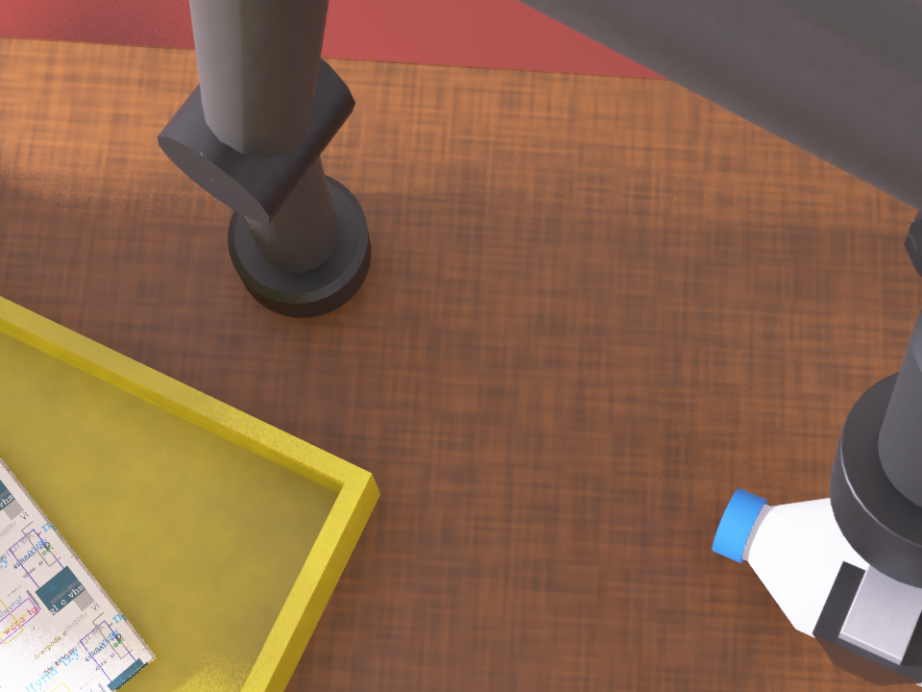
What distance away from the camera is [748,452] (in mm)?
626

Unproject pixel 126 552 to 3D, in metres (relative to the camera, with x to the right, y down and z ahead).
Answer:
(-0.163, 0.100, 0.608)

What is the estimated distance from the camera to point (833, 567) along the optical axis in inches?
19.80

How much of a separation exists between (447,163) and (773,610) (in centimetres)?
28.1

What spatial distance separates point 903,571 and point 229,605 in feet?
1.056

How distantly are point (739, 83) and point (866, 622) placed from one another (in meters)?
0.232

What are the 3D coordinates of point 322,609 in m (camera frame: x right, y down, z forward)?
(-0.067, 0.126, 0.597)

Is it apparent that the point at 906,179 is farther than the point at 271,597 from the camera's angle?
No

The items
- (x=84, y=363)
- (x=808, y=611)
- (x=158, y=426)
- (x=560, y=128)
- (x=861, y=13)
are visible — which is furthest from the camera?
(x=560, y=128)

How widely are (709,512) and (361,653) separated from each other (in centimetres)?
18.4

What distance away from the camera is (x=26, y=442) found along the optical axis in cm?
62.0

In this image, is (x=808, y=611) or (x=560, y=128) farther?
(x=560, y=128)

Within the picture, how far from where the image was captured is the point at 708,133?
2.186 feet

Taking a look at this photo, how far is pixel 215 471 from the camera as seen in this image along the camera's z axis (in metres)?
0.617

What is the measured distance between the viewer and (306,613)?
0.545 metres

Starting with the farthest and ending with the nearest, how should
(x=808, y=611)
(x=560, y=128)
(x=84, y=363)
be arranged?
1. (x=560, y=128)
2. (x=84, y=363)
3. (x=808, y=611)

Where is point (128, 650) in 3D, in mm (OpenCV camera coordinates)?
(-157, 143, 587)

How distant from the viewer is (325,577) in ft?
1.805

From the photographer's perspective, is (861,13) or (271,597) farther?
(271,597)

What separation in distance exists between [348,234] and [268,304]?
0.054 m

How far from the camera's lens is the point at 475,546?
613 mm

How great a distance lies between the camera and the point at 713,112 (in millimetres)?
669
